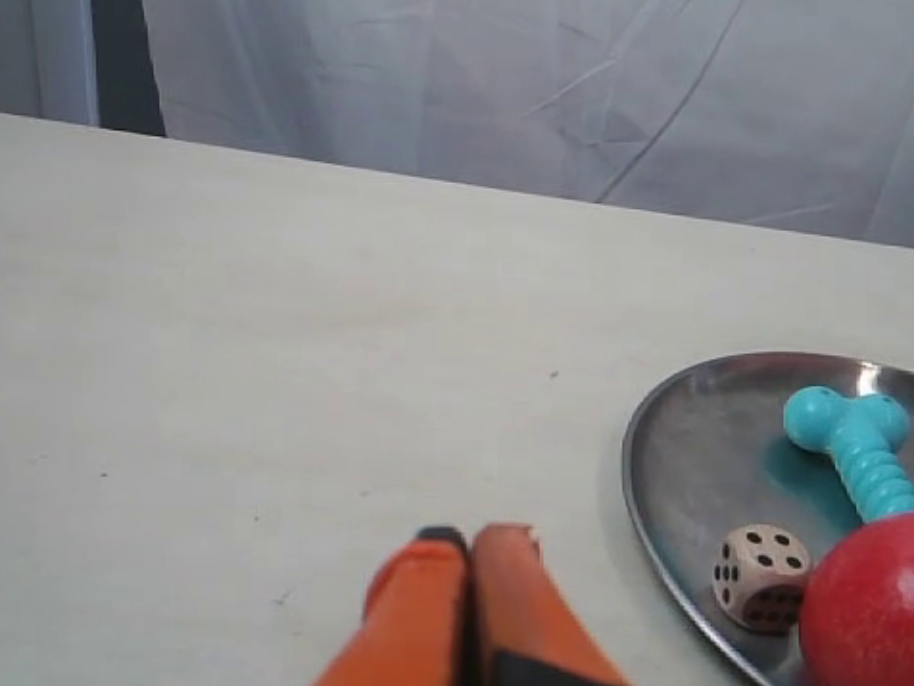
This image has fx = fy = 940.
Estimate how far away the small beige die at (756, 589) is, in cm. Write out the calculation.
True size ≈ 4.0 cm
Endpoints: (746, 626), (774, 526)
Apparent size = √((774 - 746)² + (626 - 526)²) = 104 px
Distance = focal length · true size / apparent size = 940 · 4.0 / 104 = 36.2 cm
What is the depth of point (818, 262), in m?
0.67
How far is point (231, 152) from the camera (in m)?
0.68
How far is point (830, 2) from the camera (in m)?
0.75
